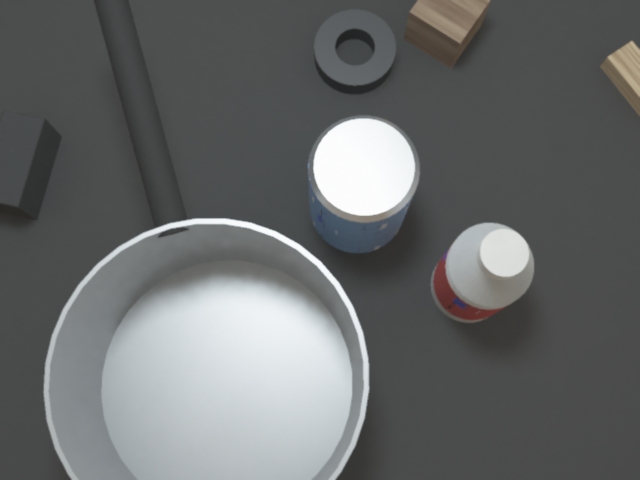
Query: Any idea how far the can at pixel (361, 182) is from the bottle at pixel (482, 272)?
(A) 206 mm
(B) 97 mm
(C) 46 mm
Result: (B) 97 mm
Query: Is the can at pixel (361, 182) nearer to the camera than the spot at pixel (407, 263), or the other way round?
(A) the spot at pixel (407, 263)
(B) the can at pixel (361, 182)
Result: (B) the can at pixel (361, 182)
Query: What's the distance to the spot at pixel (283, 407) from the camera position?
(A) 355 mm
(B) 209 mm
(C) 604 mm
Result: (C) 604 mm
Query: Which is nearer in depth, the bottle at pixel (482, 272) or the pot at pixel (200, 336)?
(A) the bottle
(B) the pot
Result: (A) the bottle
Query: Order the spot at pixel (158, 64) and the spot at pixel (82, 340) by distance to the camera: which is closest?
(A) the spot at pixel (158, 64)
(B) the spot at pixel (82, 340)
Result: (B) the spot at pixel (82, 340)
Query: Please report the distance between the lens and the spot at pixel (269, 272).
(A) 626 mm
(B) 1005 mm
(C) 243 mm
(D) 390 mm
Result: (A) 626 mm
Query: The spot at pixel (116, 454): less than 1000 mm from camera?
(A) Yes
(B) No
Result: (A) Yes
